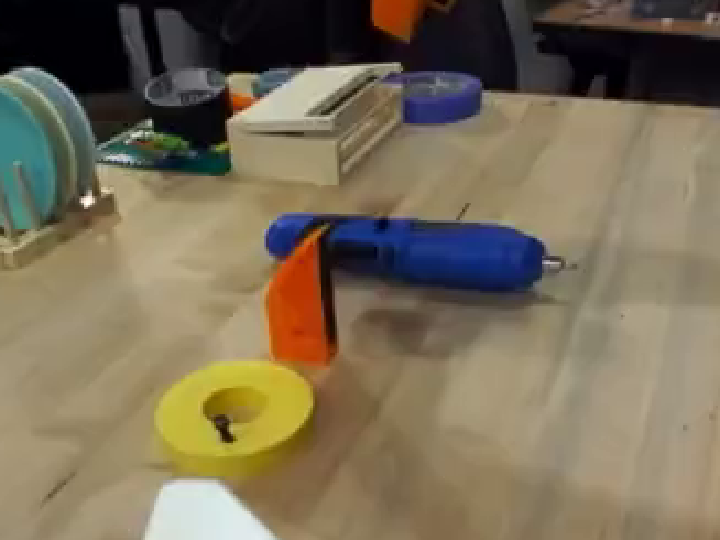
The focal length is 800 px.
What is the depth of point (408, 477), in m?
0.417
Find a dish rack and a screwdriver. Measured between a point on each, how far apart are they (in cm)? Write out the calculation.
Dish rack: at (18, 245), depth: about 63.9 cm
Screwdriver: at (470, 256), depth: about 54.6 cm
Gap in the image plane: about 34.9 cm
Depth gap = 63.9 - 54.6 = 9.3 cm
Total distance = sqrt(gap in the image plane^2 + depth gap^2) = sqrt(34.9^2 + 9.3^2) = 36.1 cm
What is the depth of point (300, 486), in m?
0.417
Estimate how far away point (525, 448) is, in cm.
42.9
